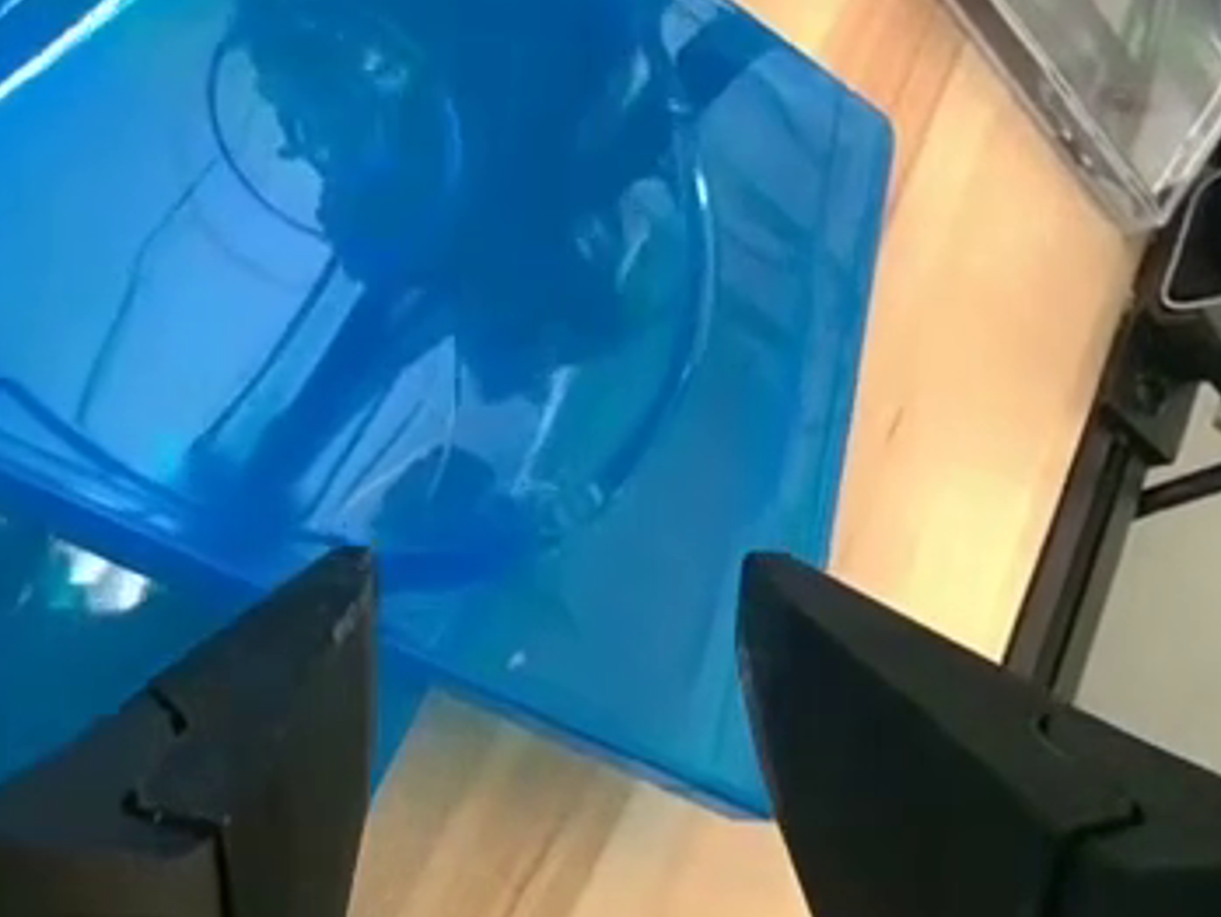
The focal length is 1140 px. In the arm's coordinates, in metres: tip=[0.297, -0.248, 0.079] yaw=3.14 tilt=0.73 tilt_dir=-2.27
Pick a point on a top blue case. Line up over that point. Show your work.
Top blue case: at (243, 218)
Going straight down, the gripper lands at: (310, 607)
Offset right in the picture ≈ -0.017 m
Offset up in the picture ≈ 0.052 m
Picture right, in the arm's axes = (cos(yaw), sin(yaw)) = (cos(3.14), sin(3.14)) = (-1.000, 0.002)
Picture up, in the arm's axes = (-sin(yaw), cos(yaw)) = (-0.002, -1.000)
Move = offset right × picture right + offset up × picture up = -0.017 × (-1.000, 0.002) + 0.052 × (-0.002, -1.000) = (0.017, -0.052) m
Target = tip + move = (0.297, -0.248) + (0.017, -0.052) = (0.314, -0.300) m
Distance to move = √(0.017² + (-0.052)²) = 0.055 m
Lined up before the move (within 0.02 m)? 0.055 ≥ 0.02, so no
